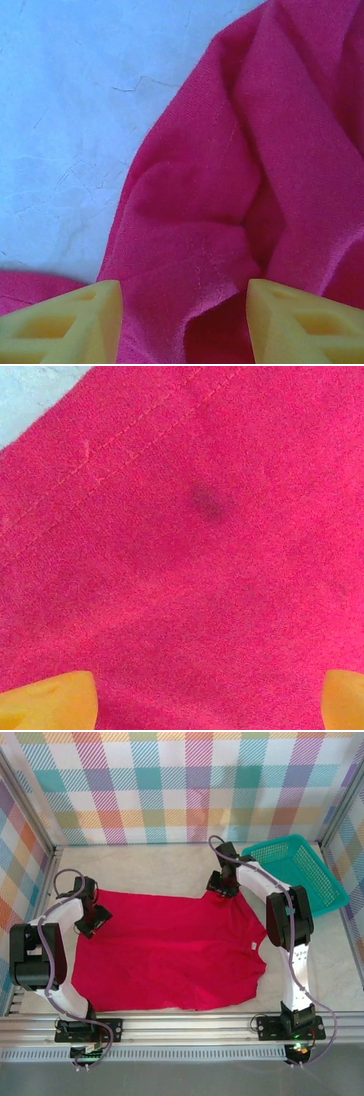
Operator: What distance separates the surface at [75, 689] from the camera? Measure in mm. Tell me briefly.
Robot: 81mm.
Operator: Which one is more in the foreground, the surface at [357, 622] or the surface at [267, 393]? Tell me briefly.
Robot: Going with the surface at [267, 393].
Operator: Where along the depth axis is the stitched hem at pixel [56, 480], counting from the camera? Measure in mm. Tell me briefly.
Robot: Looks like 101mm.
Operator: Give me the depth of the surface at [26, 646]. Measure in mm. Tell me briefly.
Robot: The camera is 113mm from the surface at [26, 646].
